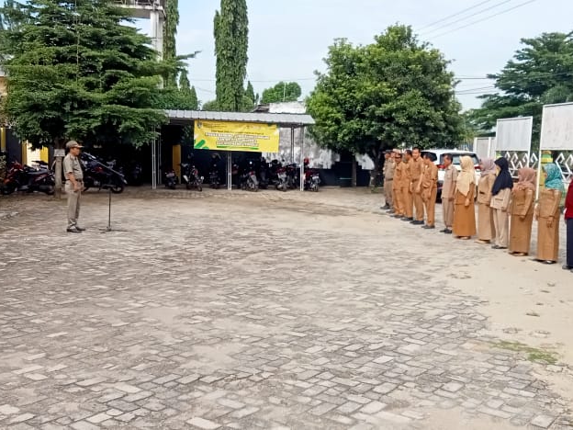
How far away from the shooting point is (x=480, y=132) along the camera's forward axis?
38222mm

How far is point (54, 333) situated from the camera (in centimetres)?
577

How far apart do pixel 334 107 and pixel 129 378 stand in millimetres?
19675

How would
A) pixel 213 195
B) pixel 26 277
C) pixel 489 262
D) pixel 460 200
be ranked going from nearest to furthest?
1. pixel 26 277
2. pixel 489 262
3. pixel 460 200
4. pixel 213 195

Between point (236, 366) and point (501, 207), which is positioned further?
point (501, 207)

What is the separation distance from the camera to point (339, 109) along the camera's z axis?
923 inches

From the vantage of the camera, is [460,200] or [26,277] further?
[460,200]

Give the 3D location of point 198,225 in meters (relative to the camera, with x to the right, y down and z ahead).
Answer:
(-1.68, 0.20, 13.60)

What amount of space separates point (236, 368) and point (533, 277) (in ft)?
17.3

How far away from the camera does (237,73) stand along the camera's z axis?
39.4 metres

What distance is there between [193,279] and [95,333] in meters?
2.44

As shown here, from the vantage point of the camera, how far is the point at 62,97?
18.0 metres

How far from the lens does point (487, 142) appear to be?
31261mm

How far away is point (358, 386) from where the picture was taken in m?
4.62

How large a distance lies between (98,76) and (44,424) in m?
15.7

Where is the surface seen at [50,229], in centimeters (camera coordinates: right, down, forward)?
(-415, 25, 1254)

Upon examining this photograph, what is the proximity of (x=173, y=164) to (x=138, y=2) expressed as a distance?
53.4 ft

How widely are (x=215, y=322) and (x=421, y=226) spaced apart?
908 centimetres

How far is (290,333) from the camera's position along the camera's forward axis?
5.91m

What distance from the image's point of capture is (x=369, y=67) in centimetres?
2332

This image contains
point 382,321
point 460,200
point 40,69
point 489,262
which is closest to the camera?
point 382,321

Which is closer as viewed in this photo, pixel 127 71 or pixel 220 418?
pixel 220 418

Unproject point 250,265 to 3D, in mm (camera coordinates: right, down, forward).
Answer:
(-470, 665, 9173)
